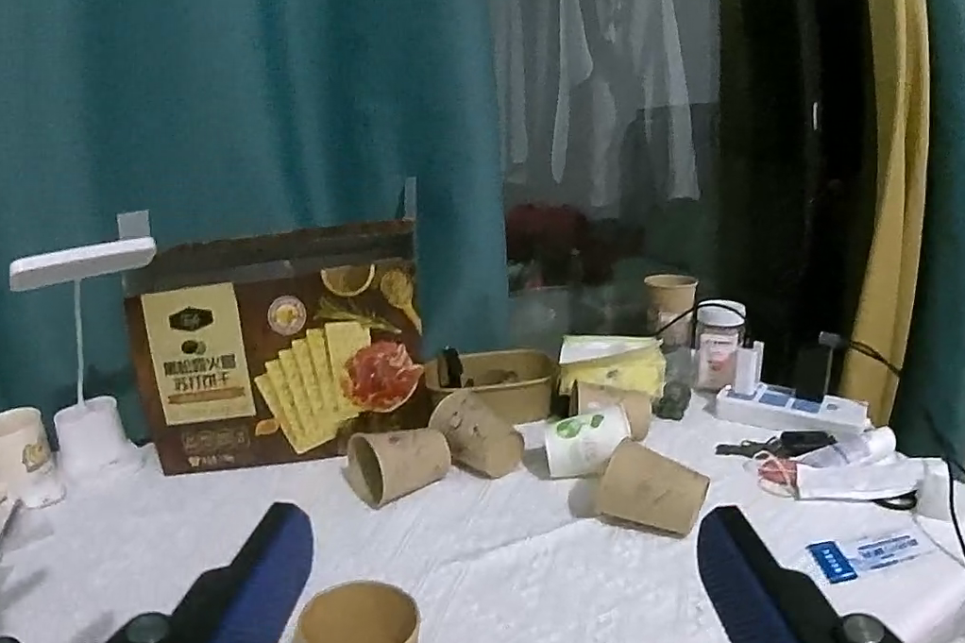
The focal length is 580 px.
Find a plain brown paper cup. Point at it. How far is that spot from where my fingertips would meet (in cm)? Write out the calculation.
Where the fingertips would meet: at (507, 512), depth ≈ 12.9 cm
Plain brown paper cup: at (396, 463), depth ≈ 54.1 cm
Ahead = object depth - fingertip depth = 54.1 - 12.9 = 41.2 cm
Right of the fingertips ≈ -10.3 cm
Down from the fingertips ≈ 6.9 cm
Total distance = sqrt(ahead^2 + right^2 + down^2) = sqrt(41.2^2 + (-10.3)^2 + 6.9^2) = 43.0 cm
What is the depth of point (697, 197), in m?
1.398
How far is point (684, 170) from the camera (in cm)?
144.2
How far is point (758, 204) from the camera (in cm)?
122.5
